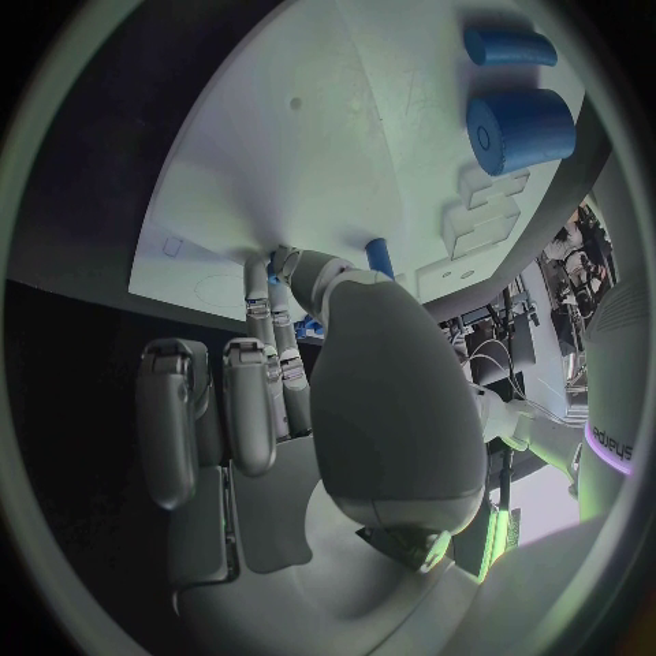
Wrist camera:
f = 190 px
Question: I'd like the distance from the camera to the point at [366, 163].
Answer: 8.2 cm from the camera.

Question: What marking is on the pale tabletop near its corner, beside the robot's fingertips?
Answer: There are thin drawn outlines, including a small rounded square.

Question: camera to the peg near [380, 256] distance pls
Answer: That's 12.5 cm.

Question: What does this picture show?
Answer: A fisheye view from a robot's wrist shows a grey robotic hand with its fingers reaching to a pale tabletop that holds blue rounded objects and clear boxes.

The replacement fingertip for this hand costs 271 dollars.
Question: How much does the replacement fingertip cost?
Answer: 271 dollars

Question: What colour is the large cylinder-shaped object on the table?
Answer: It is blue.

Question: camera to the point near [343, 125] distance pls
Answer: Around 6.3 cm.

